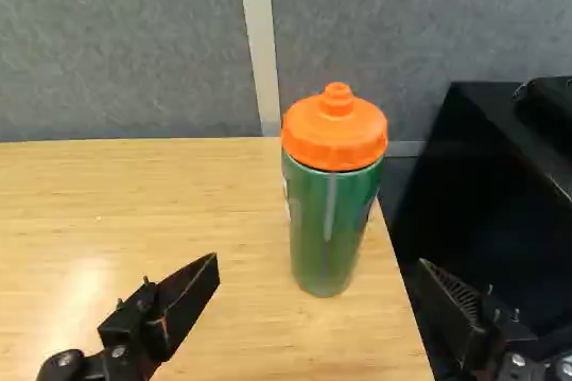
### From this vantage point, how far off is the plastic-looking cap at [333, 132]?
14.9 cm

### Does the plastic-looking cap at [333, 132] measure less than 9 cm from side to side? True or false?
true

